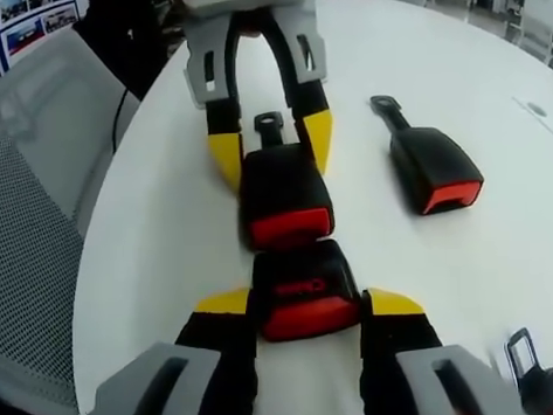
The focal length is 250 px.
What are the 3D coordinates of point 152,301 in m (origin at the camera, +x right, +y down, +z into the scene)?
(-0.082, 0.062, 0.139)

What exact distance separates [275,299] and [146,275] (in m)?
0.099

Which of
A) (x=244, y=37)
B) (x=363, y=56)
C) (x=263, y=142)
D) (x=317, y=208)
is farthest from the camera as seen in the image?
(x=244, y=37)

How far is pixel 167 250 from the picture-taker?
16.2cm

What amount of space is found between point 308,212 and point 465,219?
0.381ft

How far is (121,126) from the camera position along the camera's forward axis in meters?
0.314

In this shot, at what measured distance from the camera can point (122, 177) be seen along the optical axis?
222mm

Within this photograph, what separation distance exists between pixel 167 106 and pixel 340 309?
0.326 metres

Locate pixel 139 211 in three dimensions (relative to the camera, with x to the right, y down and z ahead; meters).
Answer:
(-0.117, 0.005, 0.189)

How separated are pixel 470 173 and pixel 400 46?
1.246ft

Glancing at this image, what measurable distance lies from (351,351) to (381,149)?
0.514ft

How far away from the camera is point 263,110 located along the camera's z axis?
0.822 feet

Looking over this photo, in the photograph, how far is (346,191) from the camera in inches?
6.66

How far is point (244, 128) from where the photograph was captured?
0.768 ft

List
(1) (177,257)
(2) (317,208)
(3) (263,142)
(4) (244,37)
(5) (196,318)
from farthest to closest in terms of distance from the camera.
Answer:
(4) (244,37) → (3) (263,142) → (1) (177,257) → (2) (317,208) → (5) (196,318)

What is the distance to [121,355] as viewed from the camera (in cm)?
11.6

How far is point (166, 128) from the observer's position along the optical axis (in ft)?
0.869

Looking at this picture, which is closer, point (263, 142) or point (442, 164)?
point (442, 164)

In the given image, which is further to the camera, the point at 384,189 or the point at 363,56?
the point at 363,56

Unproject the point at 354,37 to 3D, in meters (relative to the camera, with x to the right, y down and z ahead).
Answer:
(0.153, -0.342, 0.396)

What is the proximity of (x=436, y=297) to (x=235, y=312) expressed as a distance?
0.109 metres

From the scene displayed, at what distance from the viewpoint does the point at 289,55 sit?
14.5 centimetres

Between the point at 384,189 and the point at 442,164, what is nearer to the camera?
the point at 442,164
